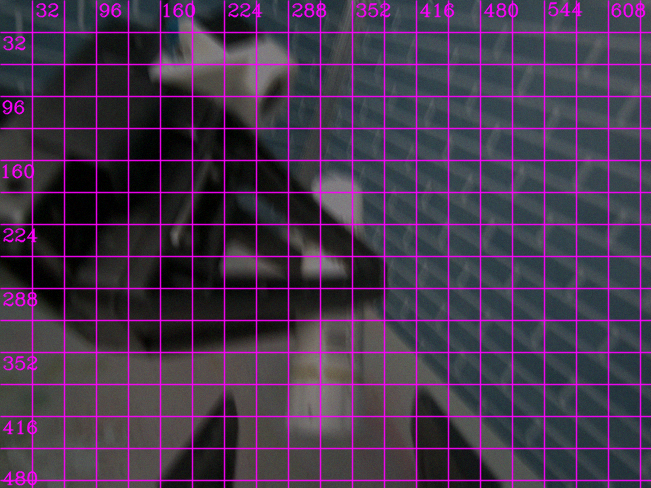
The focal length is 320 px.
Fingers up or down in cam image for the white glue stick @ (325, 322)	Up
